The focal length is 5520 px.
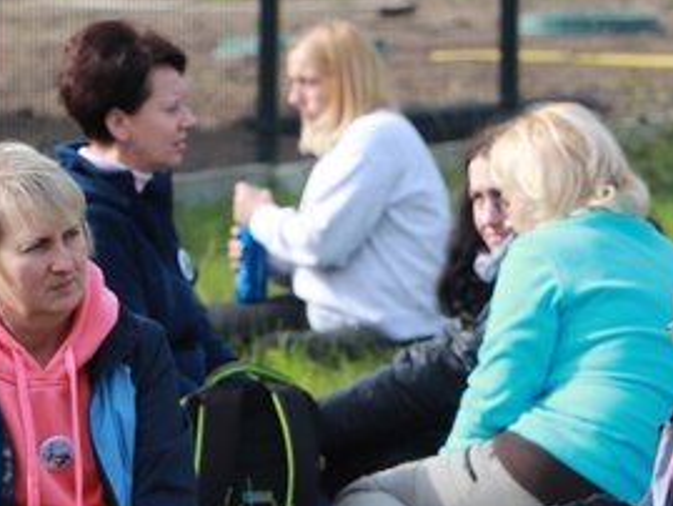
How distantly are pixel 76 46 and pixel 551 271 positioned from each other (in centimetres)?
212

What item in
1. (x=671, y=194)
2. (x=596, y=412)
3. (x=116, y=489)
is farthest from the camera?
(x=671, y=194)

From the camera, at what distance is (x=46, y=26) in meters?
30.7

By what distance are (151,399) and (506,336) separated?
90.8 inches

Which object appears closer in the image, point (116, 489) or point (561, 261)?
point (116, 489)

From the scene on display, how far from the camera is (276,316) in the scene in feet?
67.6

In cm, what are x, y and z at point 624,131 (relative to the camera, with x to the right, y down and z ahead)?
(156, -66, 2991)

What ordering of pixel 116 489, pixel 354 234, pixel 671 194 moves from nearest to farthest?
pixel 116 489 → pixel 354 234 → pixel 671 194

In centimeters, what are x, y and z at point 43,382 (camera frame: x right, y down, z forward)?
(-65, 29, 1233)

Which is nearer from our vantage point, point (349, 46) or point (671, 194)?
point (349, 46)

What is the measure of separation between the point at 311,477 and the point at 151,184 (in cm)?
120

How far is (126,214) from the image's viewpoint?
15776 mm

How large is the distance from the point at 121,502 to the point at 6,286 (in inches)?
21.7

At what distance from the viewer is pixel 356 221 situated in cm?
1953

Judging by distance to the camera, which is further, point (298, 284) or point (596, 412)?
point (298, 284)

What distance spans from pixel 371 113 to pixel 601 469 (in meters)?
5.50

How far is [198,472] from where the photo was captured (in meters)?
15.2

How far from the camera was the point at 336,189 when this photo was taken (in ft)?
63.7

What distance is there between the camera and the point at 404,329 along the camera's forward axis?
19941mm

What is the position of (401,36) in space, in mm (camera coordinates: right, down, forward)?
(491, -1634, 41722)

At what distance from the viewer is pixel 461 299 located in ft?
54.4

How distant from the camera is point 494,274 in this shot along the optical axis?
1594cm

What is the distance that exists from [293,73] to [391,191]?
0.78 m
